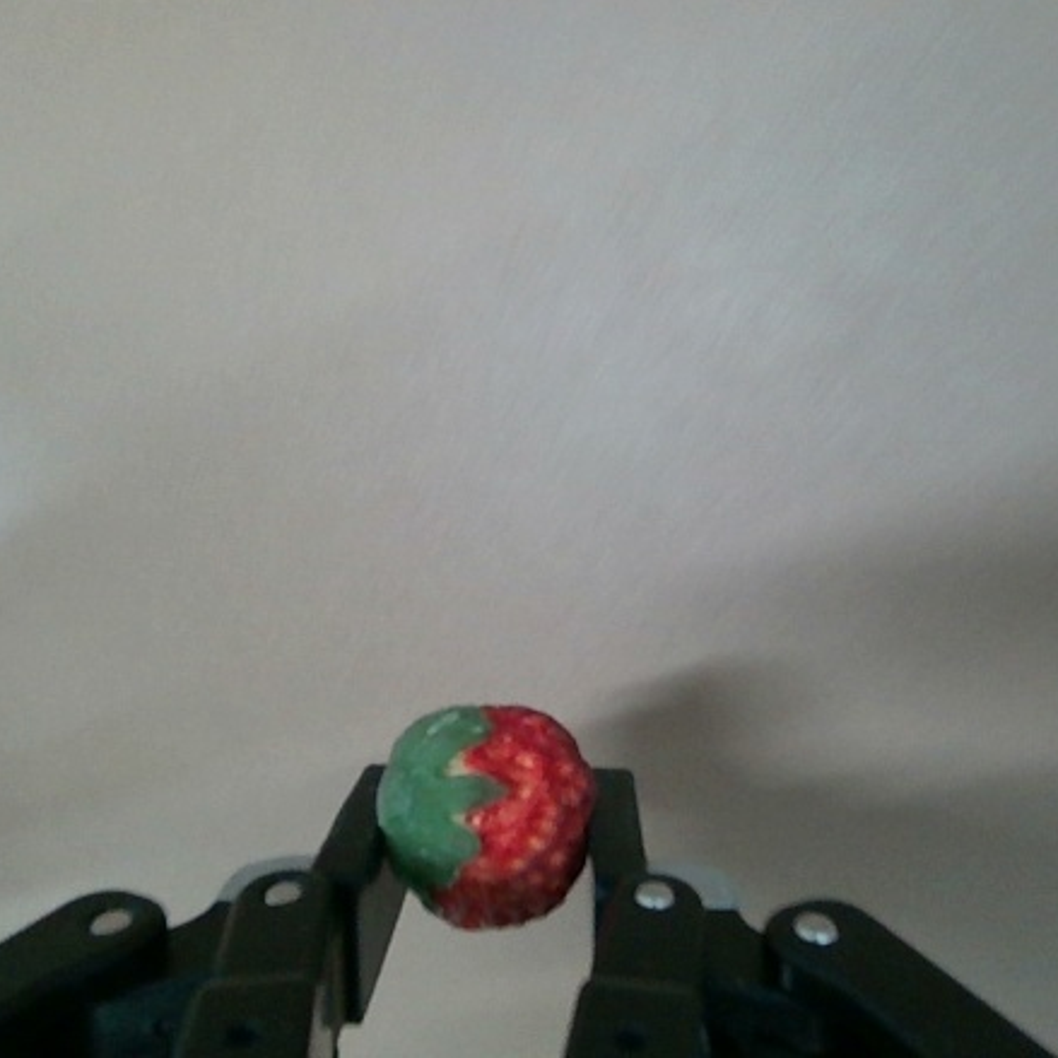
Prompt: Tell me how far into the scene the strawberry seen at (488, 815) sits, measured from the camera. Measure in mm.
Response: 132 millimetres.

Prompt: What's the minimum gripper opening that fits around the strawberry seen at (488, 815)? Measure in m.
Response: 0.031 metres.

